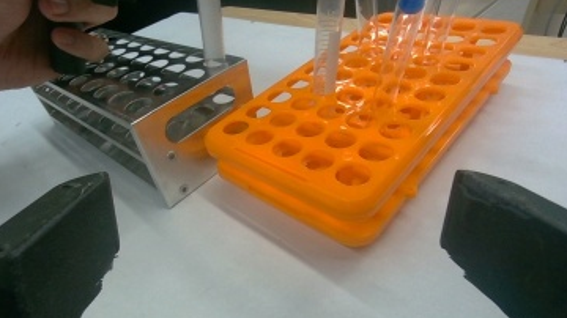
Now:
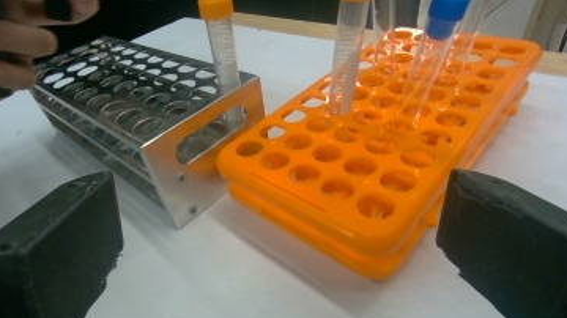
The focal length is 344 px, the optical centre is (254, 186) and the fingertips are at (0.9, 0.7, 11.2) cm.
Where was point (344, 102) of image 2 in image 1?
[327, 83]
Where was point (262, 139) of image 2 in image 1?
[248, 118]
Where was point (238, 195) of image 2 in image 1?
[227, 174]
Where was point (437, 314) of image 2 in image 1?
[413, 277]
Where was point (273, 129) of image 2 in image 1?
[260, 110]
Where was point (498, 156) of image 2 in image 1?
[478, 133]
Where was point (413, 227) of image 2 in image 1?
[389, 194]
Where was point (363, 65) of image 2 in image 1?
[349, 49]
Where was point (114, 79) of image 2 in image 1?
[107, 66]
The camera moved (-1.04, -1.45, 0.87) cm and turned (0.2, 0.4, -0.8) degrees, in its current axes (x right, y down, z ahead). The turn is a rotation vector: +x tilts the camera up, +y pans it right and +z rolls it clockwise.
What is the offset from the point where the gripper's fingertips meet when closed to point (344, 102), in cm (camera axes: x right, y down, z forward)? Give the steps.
Match in image 1: (327, 83)
Lens distortion: small
With the camera's turn undone = (327, 83) rotated by (-0.2, -0.4, 0.8) degrees = (326, 85)
Disparity in x = 326 − 344 = -18 px
Pixels from centre = 326 − 254 = 72 px
Depth = (focal length × move right − pixels from centre × move ahead) ÷ disparity = (344 × (-1.04) − 72 × 0.87) ÷ (-18) = (-357.76 − 62.64) ÷ (-18) = -420.4 ÷ (-18) = 23.4 cm
Right of the camera = (x − centre x) × depth ÷ focal length = (344 − 254) × 23.4 ÷ 344 = 6.1 cm
Down from the camera = (y − centre y) × depth ÷ focal length = (102 − 186) × 23.4 ÷ 344 = -5.7 cm
Offset = (right, down, depth) − fingertips = (6.1, -5.7, 23.4) − (0.9, 0.7, 11.2) = (5.2, -6.4, 12.2) cm
Is that point where the fingertips would close? no
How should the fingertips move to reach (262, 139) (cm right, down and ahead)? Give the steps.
Match in image 1: (248, 118)
Lens distortion: small
With the camera's turn undone = (248, 118) rotated by (-0.2, -0.4, 0.8) degrees = (247, 119)
Disparity in y = 119 − 139 = -20 px
Pixels from centre = 119 − 186 = -67 px
Depth = (focal length × move down − pixels from centre × move ahead) ÷ disparity = (344 × (-1.45) − (-67) × 0.87) ÷ (-20) = (-498.8 − (-58.29)) ÷ (-20) = -440.51 ÷ (-20) = 22.0 cm
Right of the camera = (x − centre x) × depth ÷ focal length = (262 − 254) × 22.0 ÷ 344 = 0.5 cm
Down from the camera = (y − centre y) × depth ÷ focal length = (139 − 186) × 22.0 ÷ 344 = -3.0 cm
Offset = (right, down, depth) − fingertips = (0.5, -3.0, 22.0) − (0.9, 0.7, 11.2) = (-0.4, -3.7, 10.8) cm
Is that point where the fingertips would close? no
